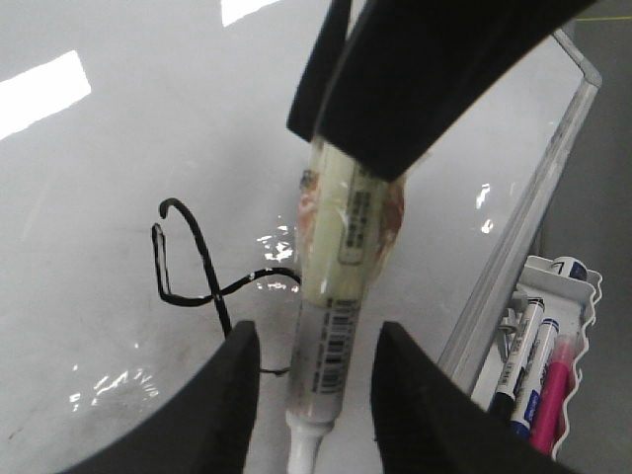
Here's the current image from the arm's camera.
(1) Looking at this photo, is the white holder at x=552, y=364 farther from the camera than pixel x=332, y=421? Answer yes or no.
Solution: Yes.
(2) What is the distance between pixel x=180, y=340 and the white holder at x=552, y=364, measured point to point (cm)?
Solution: The distance is about 36.2 centimeters.
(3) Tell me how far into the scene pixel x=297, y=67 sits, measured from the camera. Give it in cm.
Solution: Somewhere near 26.1 centimeters.
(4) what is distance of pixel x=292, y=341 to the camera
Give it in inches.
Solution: 7.7 inches from the camera.
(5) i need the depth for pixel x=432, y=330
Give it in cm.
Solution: Roughly 24.3 centimeters from the viewpoint.
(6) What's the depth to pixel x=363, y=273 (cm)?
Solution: Close to 11.1 centimeters.
